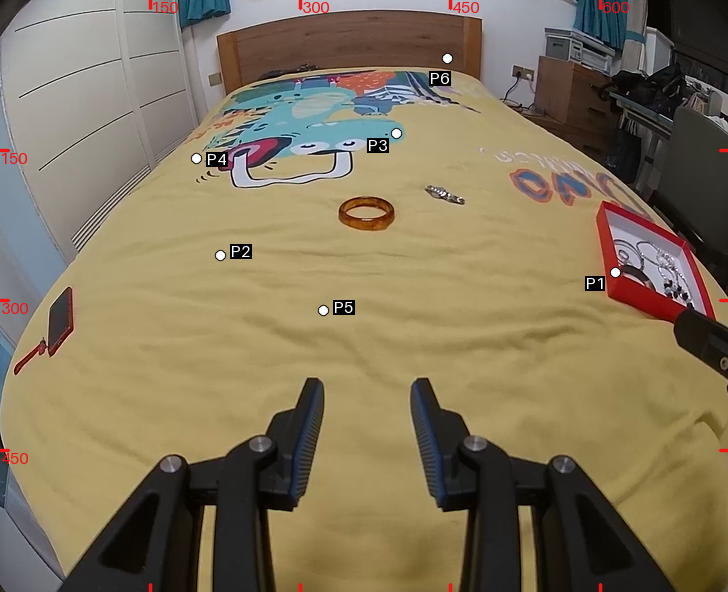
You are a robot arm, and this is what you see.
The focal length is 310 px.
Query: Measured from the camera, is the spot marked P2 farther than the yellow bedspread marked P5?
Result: Yes
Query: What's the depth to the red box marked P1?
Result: Looking through the camera, the red box marked P1 is about 28 cm away.
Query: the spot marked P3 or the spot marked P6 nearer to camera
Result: Between the spot marked P3 and the spot marked P6, the one closer to the camera is the spot marked P3.
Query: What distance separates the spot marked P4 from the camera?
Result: The spot marked P4 sits 71 cm from the camera.
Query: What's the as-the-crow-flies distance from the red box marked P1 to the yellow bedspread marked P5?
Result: The actual distance between the red box marked P1 and the yellow bedspread marked P5 is close to 36 cm.
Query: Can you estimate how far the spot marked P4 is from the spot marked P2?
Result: The actual distance between the spot marked P2 and the spot marked P4 is close to 56 cm.
